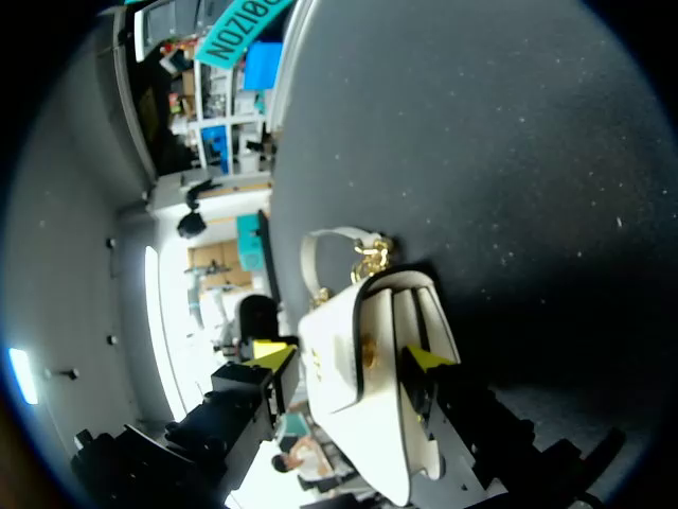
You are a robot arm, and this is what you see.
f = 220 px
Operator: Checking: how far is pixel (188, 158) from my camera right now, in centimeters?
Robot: 278.2 cm
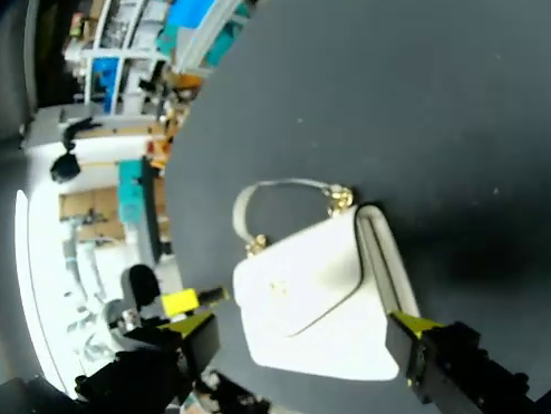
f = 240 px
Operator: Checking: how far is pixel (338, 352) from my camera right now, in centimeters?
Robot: 15.7 cm
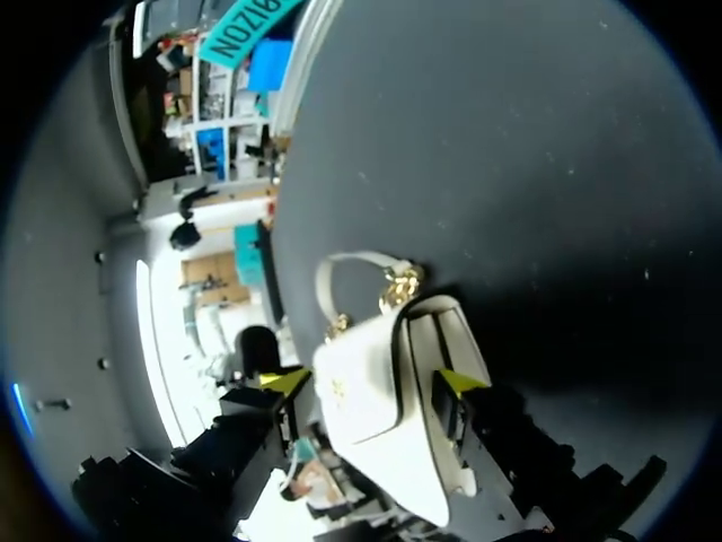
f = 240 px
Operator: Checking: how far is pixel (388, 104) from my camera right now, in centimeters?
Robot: 14.6 cm
